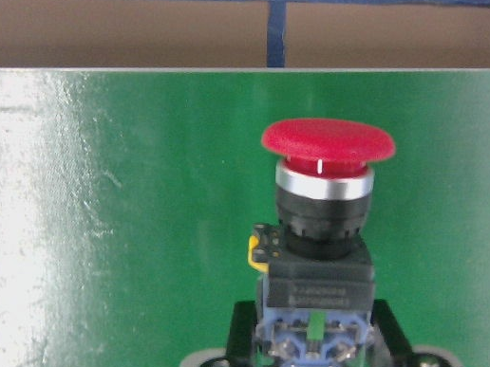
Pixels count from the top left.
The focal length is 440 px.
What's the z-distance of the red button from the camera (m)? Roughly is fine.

Around 0.13 m.

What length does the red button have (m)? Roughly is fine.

I'd guess 0.04 m.

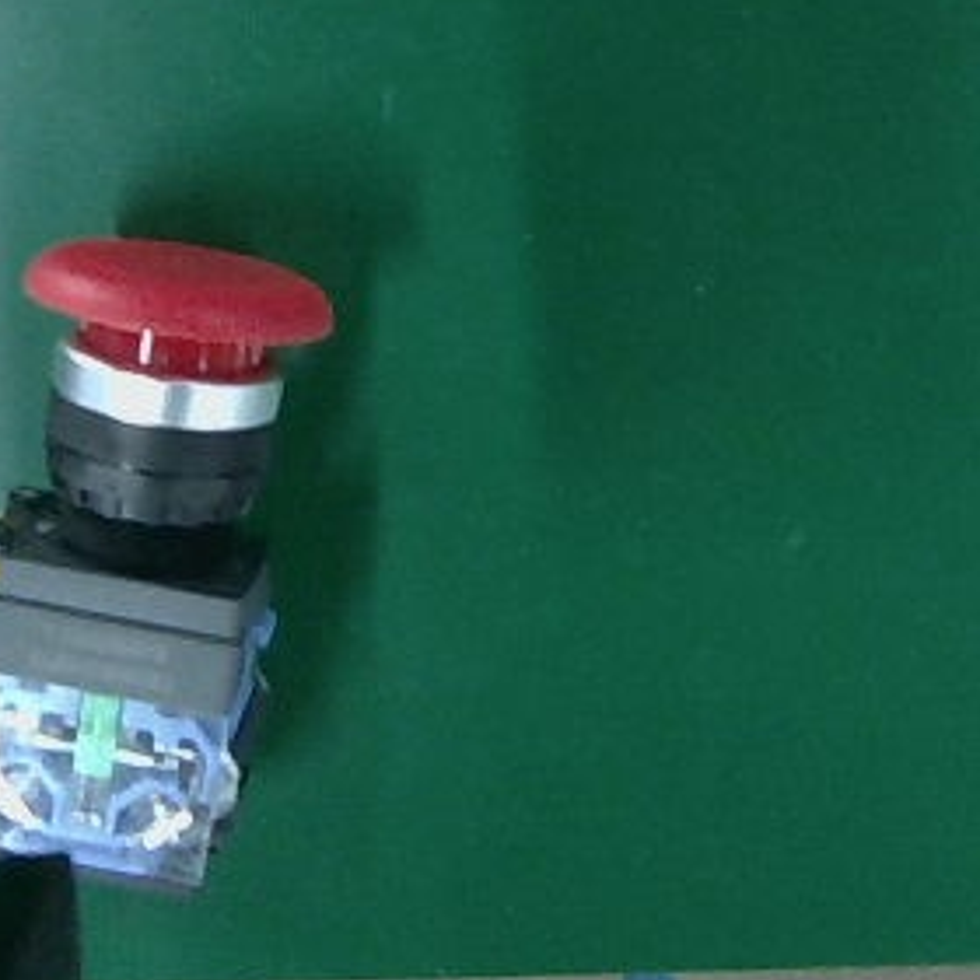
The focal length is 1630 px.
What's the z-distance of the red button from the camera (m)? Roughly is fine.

Around 0.20 m.

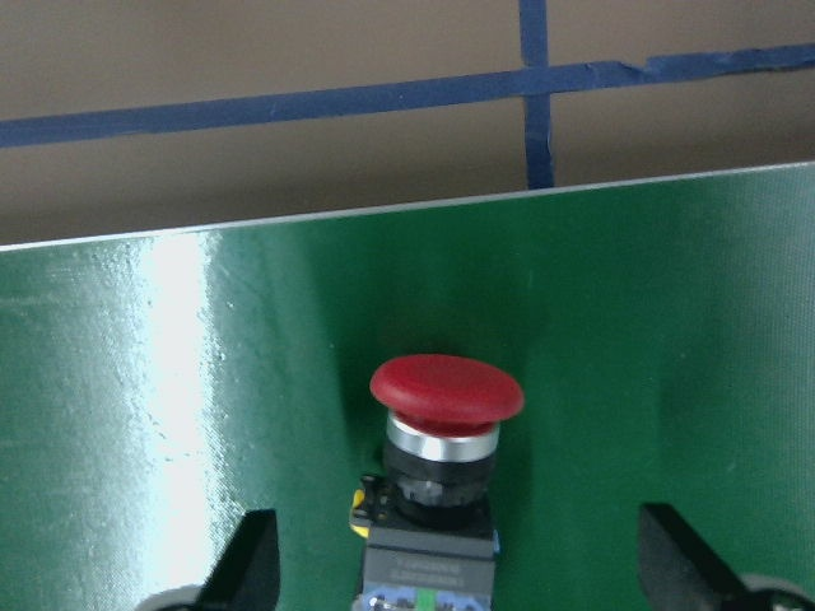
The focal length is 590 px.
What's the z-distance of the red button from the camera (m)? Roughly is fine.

Around 0.15 m.

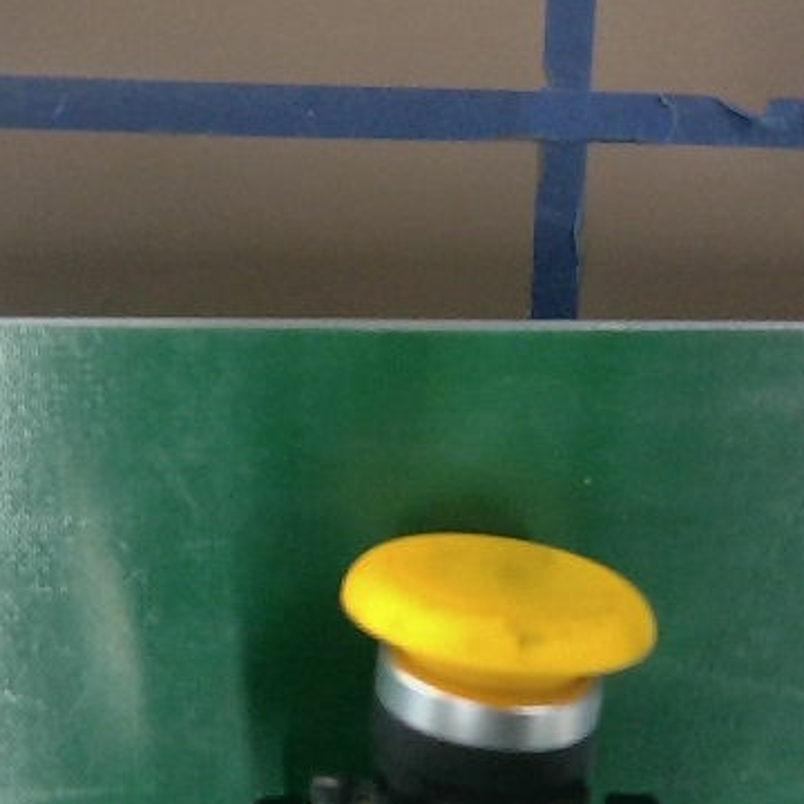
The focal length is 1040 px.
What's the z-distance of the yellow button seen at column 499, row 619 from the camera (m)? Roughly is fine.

Around 0.13 m.

